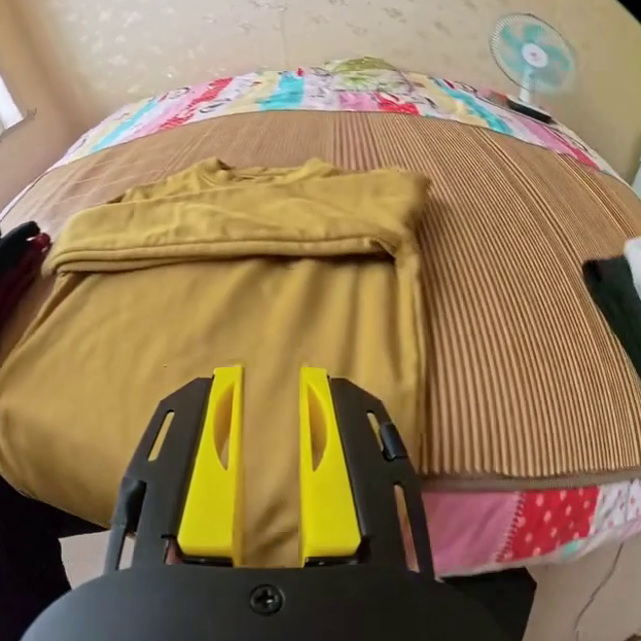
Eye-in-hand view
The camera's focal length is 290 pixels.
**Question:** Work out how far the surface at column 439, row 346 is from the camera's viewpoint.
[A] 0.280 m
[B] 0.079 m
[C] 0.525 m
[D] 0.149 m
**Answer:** [A] 0.280 m

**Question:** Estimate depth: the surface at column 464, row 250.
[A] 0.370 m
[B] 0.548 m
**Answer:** [A] 0.370 m

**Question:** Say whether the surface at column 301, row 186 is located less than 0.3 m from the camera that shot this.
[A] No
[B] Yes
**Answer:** [A] No

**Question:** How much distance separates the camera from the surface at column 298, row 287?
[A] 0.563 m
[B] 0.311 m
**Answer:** [B] 0.311 m

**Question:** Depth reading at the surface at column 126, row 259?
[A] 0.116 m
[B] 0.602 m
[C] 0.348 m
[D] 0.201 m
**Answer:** [C] 0.348 m

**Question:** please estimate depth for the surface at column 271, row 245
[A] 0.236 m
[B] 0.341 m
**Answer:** [B] 0.341 m

